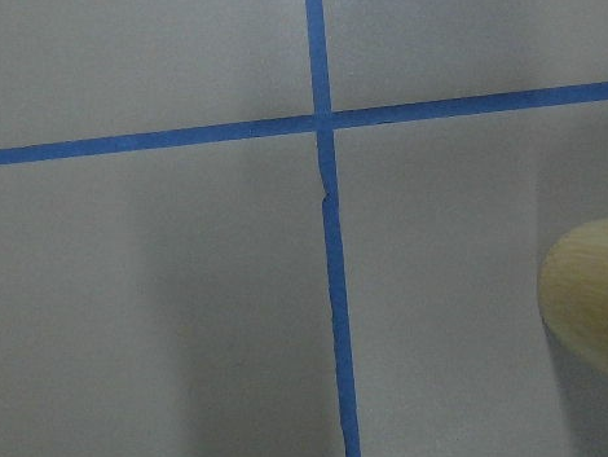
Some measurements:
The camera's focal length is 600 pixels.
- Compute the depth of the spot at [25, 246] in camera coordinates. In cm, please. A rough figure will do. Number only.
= 38
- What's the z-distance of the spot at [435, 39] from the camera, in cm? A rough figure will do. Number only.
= 34
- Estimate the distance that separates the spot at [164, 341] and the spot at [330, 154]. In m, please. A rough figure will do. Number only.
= 0.15
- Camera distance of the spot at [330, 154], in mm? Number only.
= 349
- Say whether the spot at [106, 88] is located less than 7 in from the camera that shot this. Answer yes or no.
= No
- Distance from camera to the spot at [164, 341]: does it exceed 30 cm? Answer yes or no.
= Yes
